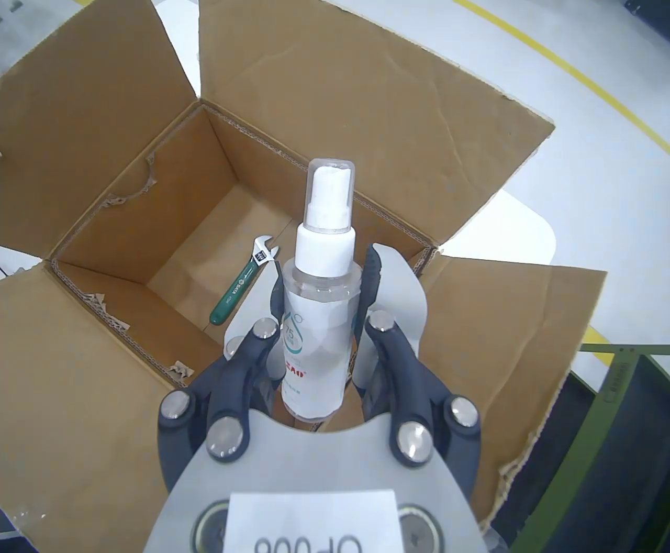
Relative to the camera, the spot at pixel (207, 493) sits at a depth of 5 cm.
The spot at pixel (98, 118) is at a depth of 20 cm.
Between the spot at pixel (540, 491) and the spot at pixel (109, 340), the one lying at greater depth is the spot at pixel (540, 491).
